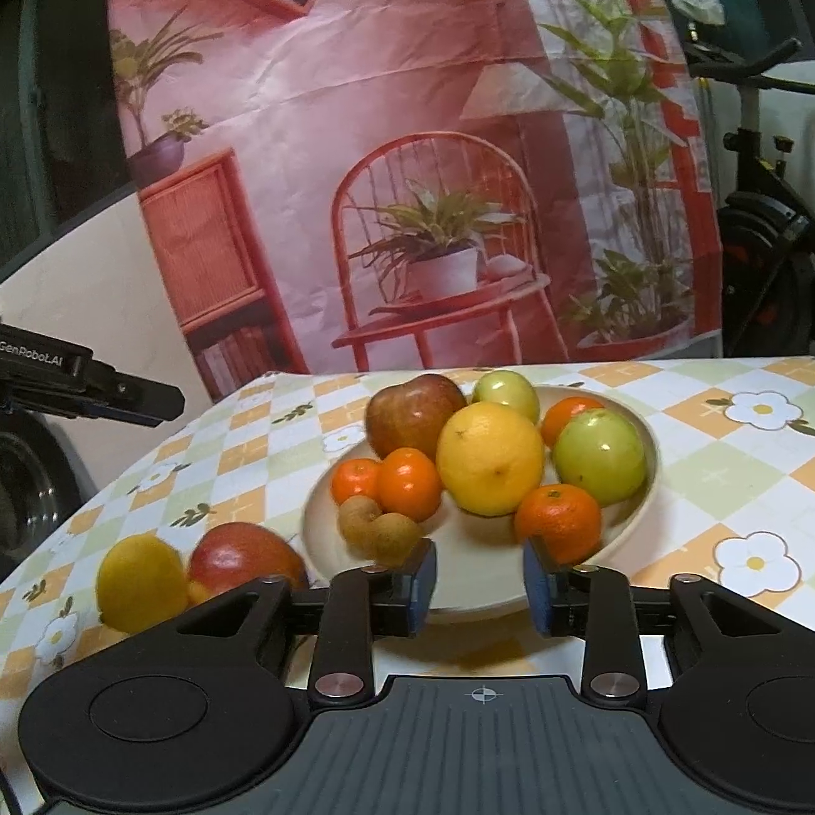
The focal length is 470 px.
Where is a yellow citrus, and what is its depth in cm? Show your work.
Location: (491, 458)
Edges: (452, 497), (526, 417)
Apparent size = sqrt((526 - 452)**2 + (497 - 417)**2) = 109 px
True size ~ 5.2 cm
Depth = focal length * true size / apparent size = 470 * 5.2 / 109 = 22.4 cm
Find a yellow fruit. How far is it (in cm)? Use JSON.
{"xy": [140, 590], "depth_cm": 19.4}
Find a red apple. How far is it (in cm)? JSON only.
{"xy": [412, 417], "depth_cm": 26.5}
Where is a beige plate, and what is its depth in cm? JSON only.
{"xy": [652, 467], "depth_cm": 21.3}
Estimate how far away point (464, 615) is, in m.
0.166
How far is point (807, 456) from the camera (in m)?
0.220
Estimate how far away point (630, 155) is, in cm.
87.5
